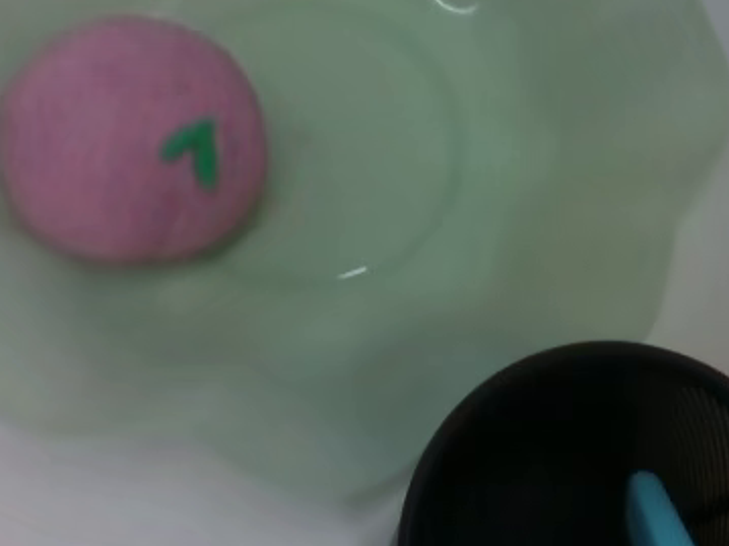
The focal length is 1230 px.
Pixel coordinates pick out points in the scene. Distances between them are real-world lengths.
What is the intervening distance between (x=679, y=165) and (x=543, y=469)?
95 mm

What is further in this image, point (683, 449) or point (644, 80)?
point (644, 80)

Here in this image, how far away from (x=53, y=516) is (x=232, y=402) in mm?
61

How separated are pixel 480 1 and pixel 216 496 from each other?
6.40 inches

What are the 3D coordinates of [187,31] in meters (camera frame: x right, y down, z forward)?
(-0.045, -0.062, 0.317)

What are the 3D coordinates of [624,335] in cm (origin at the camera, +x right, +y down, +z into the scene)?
(6.2, 1.5, 29.2)

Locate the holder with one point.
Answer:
[464,518]

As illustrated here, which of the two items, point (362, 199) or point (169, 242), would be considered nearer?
point (169, 242)

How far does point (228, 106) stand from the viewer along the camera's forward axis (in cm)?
31.1

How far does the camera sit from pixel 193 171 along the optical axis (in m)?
0.306

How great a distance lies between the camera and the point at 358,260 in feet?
1.146

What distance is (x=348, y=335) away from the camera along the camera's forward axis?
34.2 centimetres

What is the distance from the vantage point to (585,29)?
0.346 metres

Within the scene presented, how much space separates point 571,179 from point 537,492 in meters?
0.104

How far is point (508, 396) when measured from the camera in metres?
0.240

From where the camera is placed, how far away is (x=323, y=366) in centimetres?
33.8

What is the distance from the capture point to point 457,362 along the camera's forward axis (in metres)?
0.324
